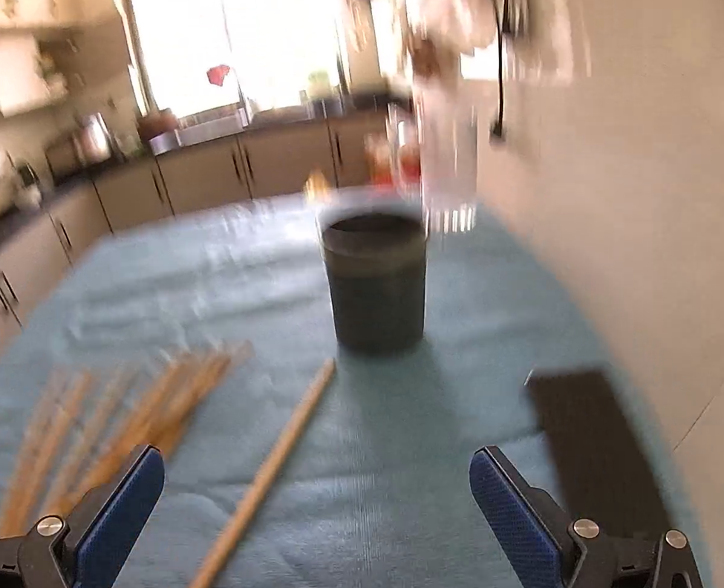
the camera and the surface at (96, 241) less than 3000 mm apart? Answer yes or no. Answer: yes
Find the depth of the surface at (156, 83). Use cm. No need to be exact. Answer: The surface at (156, 83) sits about 168 cm away.
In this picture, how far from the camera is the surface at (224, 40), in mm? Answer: That's 1616 mm.
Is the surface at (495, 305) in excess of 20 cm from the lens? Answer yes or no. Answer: yes
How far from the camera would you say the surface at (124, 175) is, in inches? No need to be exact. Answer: About 53 in.
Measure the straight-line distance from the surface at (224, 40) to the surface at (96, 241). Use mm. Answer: Approximately 1296 mm.
